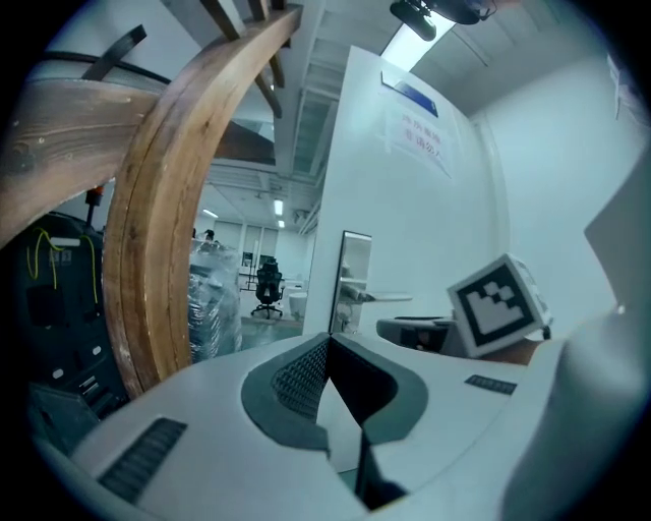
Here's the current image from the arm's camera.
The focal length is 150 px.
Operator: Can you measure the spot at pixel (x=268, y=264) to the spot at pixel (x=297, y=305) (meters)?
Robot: 1.120 m
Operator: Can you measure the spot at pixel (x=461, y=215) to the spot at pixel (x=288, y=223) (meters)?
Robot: 3.338 m
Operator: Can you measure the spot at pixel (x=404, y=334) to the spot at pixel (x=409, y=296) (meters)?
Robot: 0.151 m
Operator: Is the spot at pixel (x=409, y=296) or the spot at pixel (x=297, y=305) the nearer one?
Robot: the spot at pixel (x=409, y=296)
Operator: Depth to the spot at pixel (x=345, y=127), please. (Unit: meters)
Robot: 0.308 m
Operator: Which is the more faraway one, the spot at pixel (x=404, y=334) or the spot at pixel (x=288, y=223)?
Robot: the spot at pixel (x=288, y=223)
